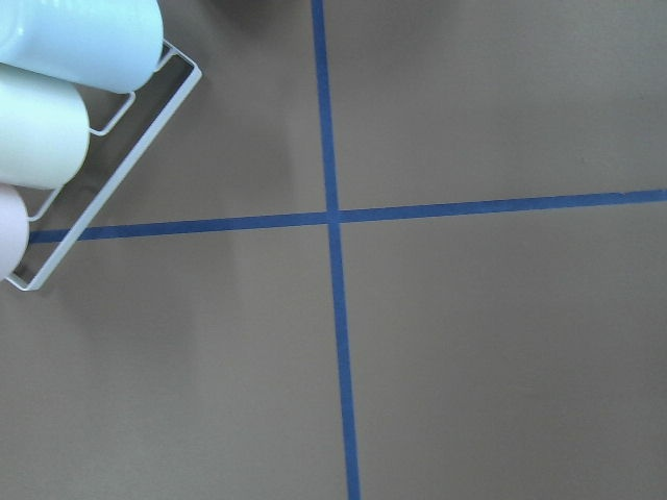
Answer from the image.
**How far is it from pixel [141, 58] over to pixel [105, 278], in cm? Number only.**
19.3

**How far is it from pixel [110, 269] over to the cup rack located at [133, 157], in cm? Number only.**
9.3

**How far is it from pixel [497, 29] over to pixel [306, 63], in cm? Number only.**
15.8

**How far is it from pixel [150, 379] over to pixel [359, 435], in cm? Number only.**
17.3

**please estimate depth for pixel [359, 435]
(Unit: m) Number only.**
0.382

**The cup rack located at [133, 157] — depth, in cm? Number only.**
39.7

